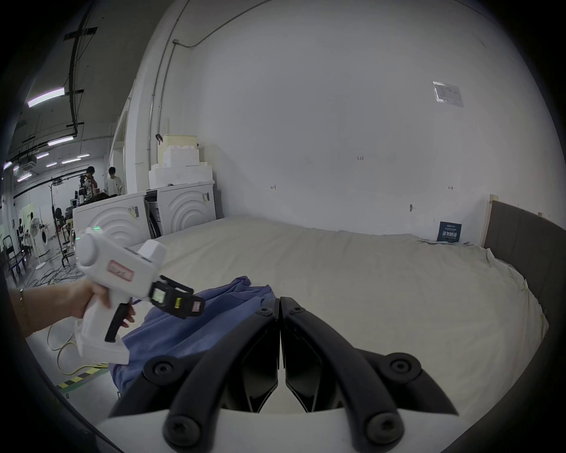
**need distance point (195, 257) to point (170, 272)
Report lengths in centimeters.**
14.4 centimeters

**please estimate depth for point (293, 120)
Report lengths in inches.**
40.9 inches

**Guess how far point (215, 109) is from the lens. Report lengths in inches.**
53.8 inches

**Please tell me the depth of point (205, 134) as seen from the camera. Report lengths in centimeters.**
151.7 centimeters

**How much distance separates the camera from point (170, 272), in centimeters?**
55.6 centimeters

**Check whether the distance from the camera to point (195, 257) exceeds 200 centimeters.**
no

